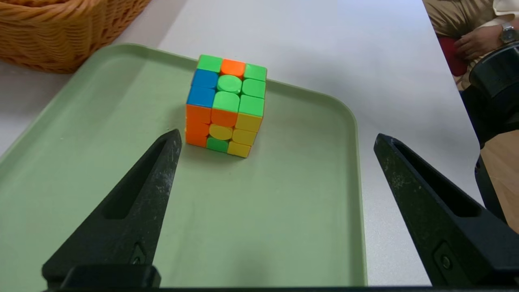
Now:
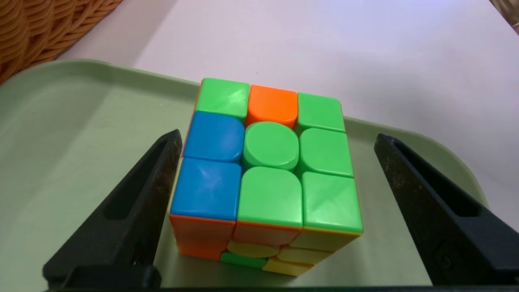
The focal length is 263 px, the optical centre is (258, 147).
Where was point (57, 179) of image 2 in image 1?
[122, 106]
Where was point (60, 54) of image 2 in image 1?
[114, 39]
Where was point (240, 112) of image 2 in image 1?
[217, 70]
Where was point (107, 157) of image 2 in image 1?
[146, 97]
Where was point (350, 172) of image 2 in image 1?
[262, 96]
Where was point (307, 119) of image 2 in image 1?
[248, 75]
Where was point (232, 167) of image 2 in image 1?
[211, 90]
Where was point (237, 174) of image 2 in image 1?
[213, 93]
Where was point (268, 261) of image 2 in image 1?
[229, 144]
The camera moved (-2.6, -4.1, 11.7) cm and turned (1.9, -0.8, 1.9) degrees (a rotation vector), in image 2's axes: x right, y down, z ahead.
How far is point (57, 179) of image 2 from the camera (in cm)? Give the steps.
In image 1: (122, 106)
Lens distortion: small
With the camera's turn undone = (122, 106) rotated by (-1.9, 0.8, -1.9) degrees = (126, 120)
Parallax in x = 126 - 57 = 69 px
Pixels from centre = 126 - 258 = -132 px
Depth = (focal length × move right - pixels from centre × move ahead) / parallax = (263 × (-2.6) - (-132) × 11.7) / 69 = (-683.8 - (-1544.4)) / 69 = 860.6 / 69 = 12.5 cm
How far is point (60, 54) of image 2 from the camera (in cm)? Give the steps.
In image 1: (114, 39)
Lens distortion: small
With the camera's turn undone = (114, 39) rotated by (-1.9, 0.8, -1.9) degrees = (117, 54)
Parallax in x = 117 - 60 = 57 px
Pixels from centre = 117 - 258 = -141 px
Depth = (focal length × move right - pixels from centre × move ahead) / parallax = (263 × (-2.6) - (-141) × 11.7) / 57 = (-683.8 - (-1649.7)) / 57 = 965.9 / 57 = 16.9 cm
